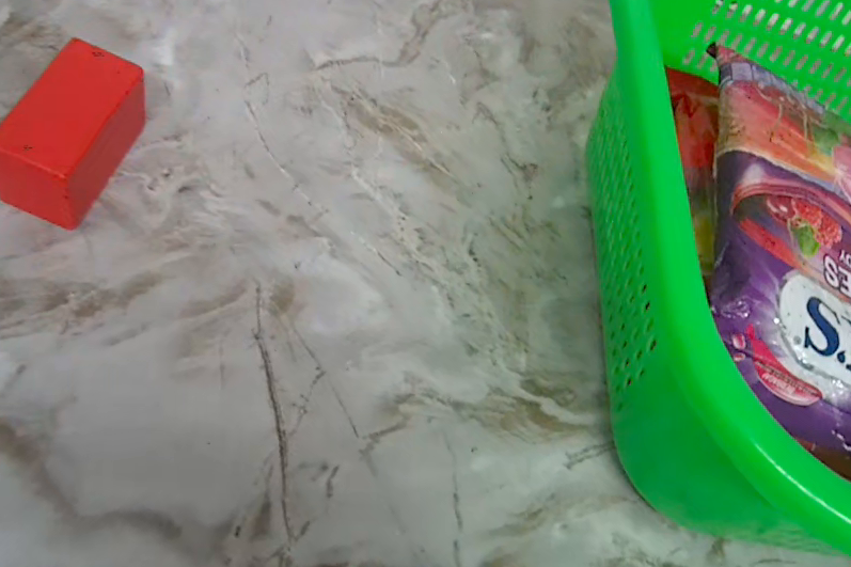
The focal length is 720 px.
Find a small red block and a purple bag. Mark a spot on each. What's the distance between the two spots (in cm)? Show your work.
Small red block: at (67, 134), depth ≈ 24.3 cm
Purple bag: at (842, 276), depth ≈ 24.4 cm
Gap in the image plane ≈ 26.6 cm
Depth gap = 24.4 - 24.3 = 0.1 cm
Distance = √(gap in the image plane² + depth gap²) = √(26.6² + 0.1²) = 26.6 cm
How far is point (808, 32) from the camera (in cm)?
32.9
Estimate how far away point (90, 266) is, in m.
0.253
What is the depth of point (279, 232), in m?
0.282
